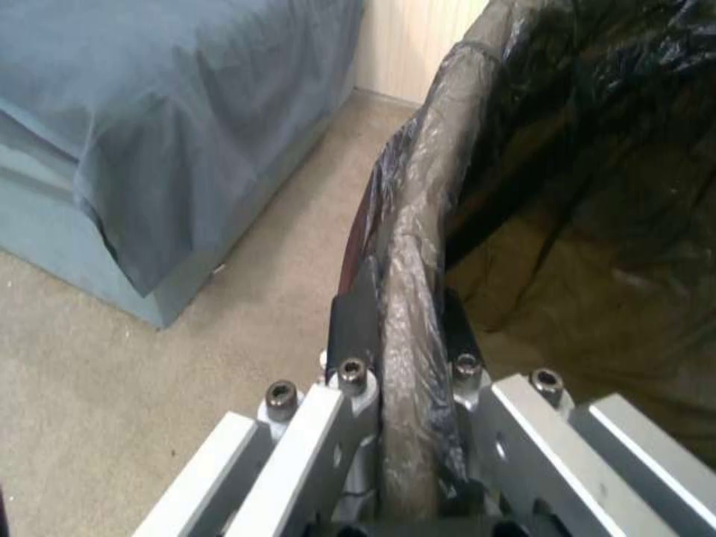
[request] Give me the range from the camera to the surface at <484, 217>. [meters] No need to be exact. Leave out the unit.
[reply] 0.19
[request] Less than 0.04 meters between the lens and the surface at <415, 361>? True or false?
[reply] false
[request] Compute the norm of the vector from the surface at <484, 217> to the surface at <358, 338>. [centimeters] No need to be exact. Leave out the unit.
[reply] 10
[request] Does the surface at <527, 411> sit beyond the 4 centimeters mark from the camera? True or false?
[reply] true
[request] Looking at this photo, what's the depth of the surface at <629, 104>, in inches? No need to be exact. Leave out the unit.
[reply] 6
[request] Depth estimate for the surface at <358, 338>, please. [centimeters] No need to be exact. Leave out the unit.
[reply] 11
